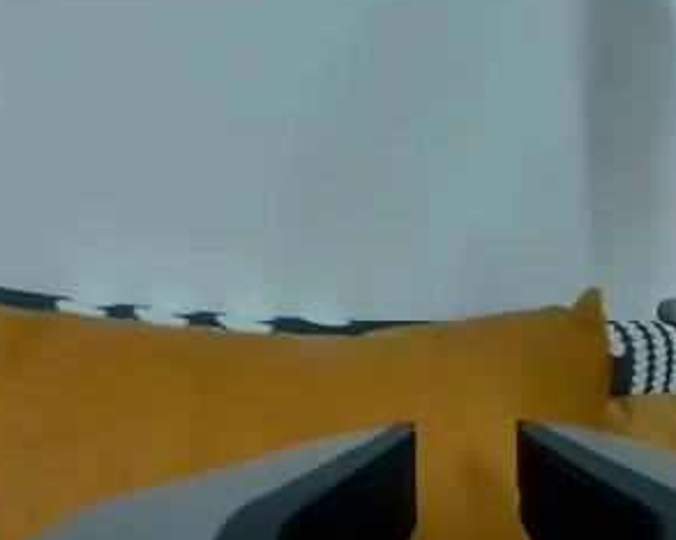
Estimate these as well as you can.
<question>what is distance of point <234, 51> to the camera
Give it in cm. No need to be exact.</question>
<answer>26 cm</answer>
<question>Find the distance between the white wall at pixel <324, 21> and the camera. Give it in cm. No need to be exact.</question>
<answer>26 cm</answer>
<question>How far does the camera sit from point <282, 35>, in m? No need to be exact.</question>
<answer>0.26 m</answer>
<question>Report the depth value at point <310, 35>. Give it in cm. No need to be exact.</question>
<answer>26 cm</answer>
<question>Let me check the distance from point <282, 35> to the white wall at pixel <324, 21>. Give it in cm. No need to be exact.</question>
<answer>4 cm</answer>
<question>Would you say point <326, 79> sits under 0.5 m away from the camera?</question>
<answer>yes</answer>
